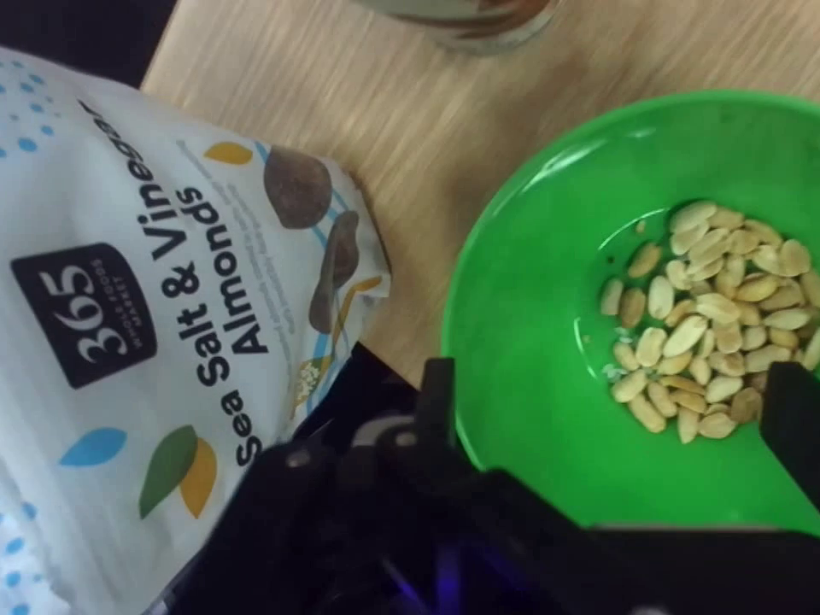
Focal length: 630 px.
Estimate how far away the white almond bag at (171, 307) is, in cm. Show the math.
Actual size ≈ 12.9 cm
Edge pixels: (171, 111), (171, 581)
Apparent size = 581 - 111 = 470 px
Depth = focal length × actual size / apparent size = 630 × 12.9 / 470 = 17.3 cm
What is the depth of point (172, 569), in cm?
16.1
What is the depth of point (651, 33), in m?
0.221
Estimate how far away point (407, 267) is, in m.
0.269
